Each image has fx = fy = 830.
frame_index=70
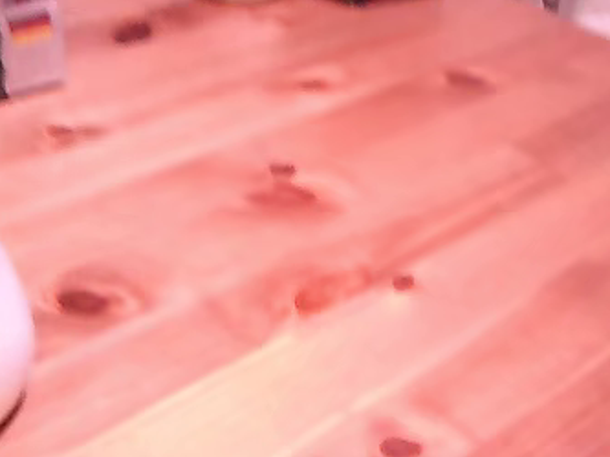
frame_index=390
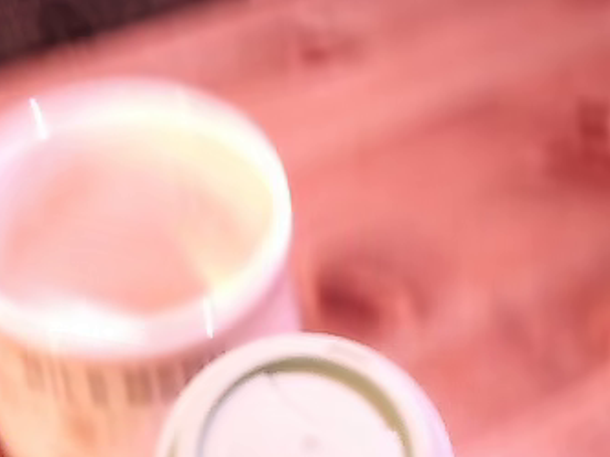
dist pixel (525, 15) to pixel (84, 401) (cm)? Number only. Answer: 32.2
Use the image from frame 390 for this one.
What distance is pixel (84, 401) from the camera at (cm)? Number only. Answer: 18.3
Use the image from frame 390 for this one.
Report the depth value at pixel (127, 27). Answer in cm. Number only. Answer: 39.6
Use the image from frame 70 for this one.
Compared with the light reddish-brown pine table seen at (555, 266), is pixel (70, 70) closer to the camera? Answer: No
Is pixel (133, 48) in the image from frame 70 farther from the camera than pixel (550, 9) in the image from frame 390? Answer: Yes
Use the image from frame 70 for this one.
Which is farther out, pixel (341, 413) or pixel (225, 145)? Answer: pixel (225, 145)
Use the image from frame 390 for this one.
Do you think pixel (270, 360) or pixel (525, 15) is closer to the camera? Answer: pixel (270, 360)
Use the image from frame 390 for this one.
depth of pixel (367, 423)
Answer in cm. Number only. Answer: 10.1
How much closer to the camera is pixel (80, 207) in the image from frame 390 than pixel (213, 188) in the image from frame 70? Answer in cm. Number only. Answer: 21.1
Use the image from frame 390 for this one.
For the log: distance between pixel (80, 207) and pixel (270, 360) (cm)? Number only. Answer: 14.7
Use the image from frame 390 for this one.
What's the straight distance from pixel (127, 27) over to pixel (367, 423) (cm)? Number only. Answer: 33.0
